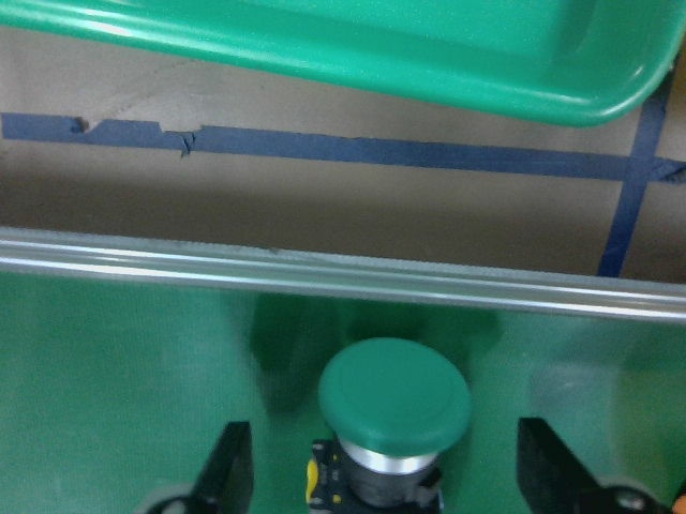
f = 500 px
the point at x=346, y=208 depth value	0.20 metres
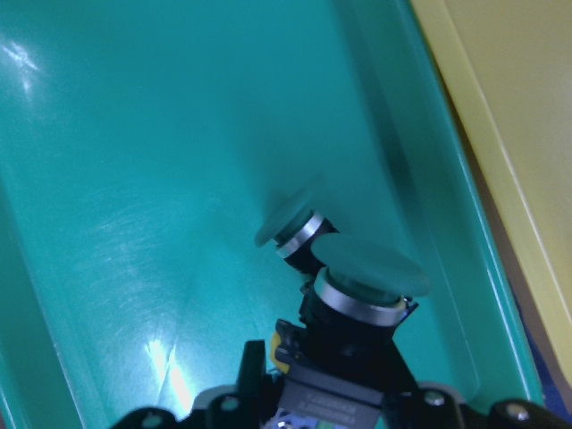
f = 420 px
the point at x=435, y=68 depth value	0.20 metres
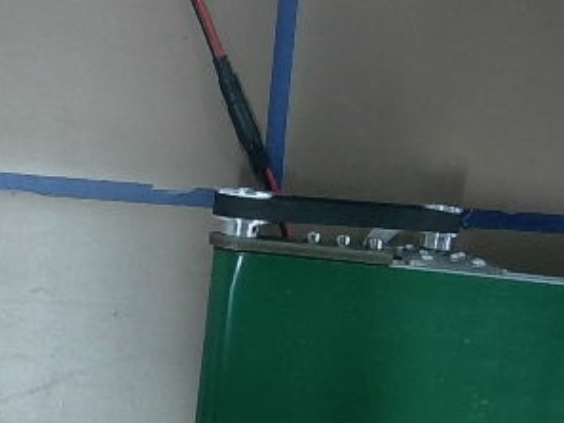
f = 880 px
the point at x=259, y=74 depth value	0.45 metres
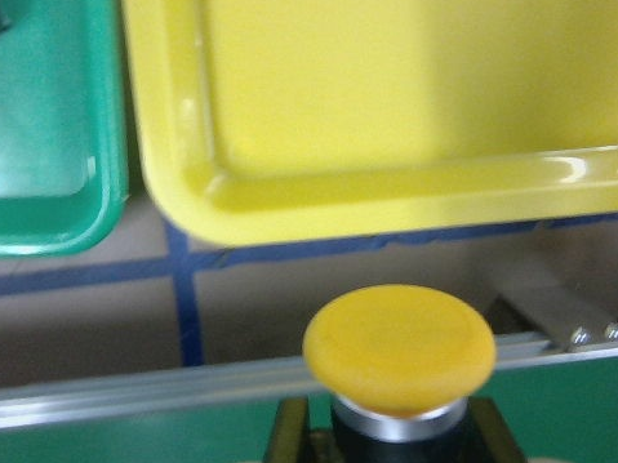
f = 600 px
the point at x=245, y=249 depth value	0.29 metres
